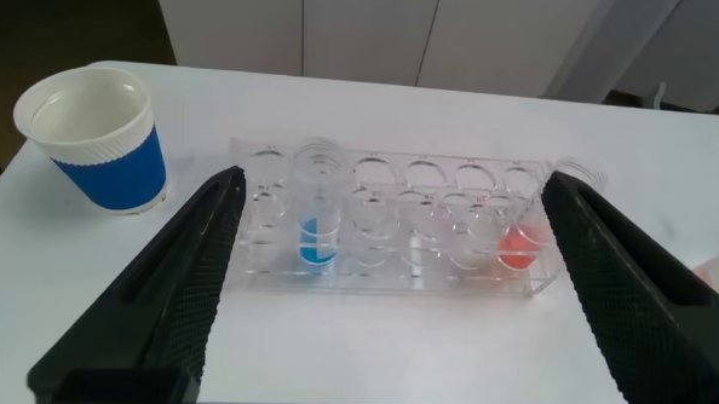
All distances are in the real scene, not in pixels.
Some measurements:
Q: Please give distance of the point at <507, 91> from the point at <581, 370>.
A: about 100.4 centimetres
Q: does the point at <507, 91> sit closer to the lens than the point at <253, 166> does
A: no
Q: Range to the point at <80, 121>?
A: about 27.3 centimetres
Q: Am I right that the point at <678, 169> is closer to the camera than the point at <398, 392>, or not?
A: no
Q: Give me the depth of the point at <151, 234>.
A: about 30.6 centimetres
Q: Need depth of the point at <581, 370> from the camera.
A: about 28.2 centimetres
